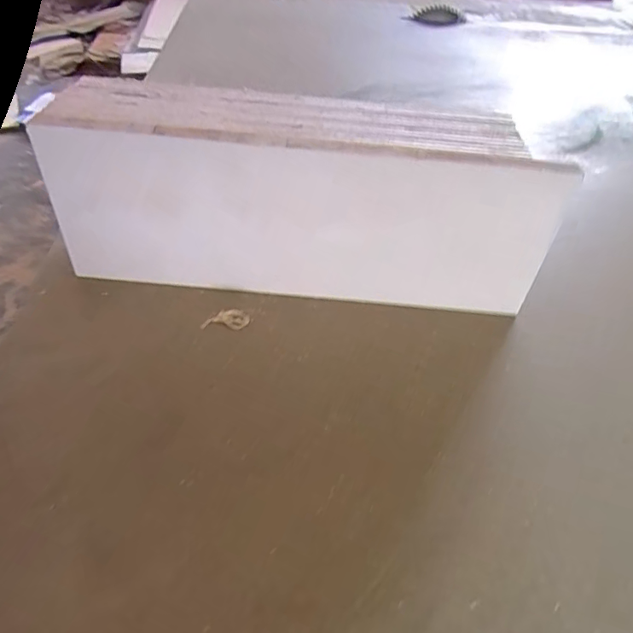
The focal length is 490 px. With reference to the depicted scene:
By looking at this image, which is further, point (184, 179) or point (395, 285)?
point (395, 285)

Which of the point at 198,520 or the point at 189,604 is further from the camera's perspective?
the point at 198,520

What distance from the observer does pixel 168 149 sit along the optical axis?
32.4 centimetres

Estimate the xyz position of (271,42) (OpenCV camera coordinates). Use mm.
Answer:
(-93, -567, 1021)

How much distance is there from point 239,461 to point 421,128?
0.258m

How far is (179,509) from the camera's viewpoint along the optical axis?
0.879 feet

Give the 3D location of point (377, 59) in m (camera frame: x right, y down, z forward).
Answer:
(0.117, -0.492, 0.943)

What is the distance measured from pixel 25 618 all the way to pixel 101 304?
0.217 m

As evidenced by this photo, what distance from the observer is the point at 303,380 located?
1.125 feet

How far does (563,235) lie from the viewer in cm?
47.9

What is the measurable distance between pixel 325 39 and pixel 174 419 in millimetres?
945

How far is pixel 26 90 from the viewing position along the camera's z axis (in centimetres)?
229.8

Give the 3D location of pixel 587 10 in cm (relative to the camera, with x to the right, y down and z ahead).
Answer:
(60.1, -67.9, 109.5)

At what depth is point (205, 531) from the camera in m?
0.260

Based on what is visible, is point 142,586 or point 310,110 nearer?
point 142,586

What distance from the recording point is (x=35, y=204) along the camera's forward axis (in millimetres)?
1779

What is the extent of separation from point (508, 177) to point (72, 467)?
32.1cm

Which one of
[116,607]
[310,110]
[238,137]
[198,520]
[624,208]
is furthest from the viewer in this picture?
[624,208]

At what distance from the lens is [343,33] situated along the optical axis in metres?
0.998

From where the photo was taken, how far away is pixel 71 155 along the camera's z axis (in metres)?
0.326

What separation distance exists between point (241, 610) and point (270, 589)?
1.6cm

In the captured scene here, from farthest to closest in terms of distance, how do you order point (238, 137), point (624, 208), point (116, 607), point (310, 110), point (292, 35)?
point (292, 35) > point (624, 208) > point (310, 110) > point (238, 137) > point (116, 607)

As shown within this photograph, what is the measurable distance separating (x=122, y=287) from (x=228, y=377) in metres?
0.128
